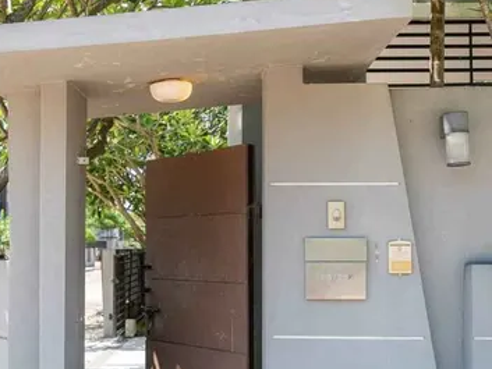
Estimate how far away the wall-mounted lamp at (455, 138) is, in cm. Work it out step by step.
Endpoints: (454, 111), (457, 166)
Real size ≈ 32.2 cm
Size in the image = √((457 − 454)² + (166 − 111)²) = 55 px
Focal length ≈ 770 px
Depth = focal length × real size / size in the image = 770 × 32.2 / 55 = 450.8 cm
